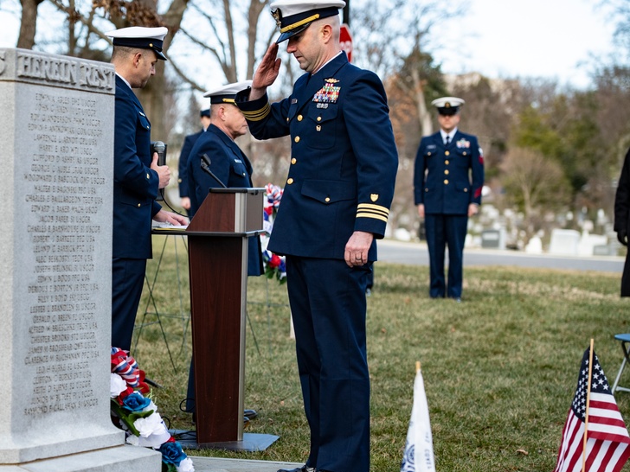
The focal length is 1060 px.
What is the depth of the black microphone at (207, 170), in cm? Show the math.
Opposite edges: (203, 154), (223, 188)
Real size across the view ≈ 26.5 cm
Size in the image = √((223 − 203)² + (188 − 154)²) = 39 px
Distance = focal length × real size / size in the image = 1060 × 26.5 / 39 = 720.3 cm
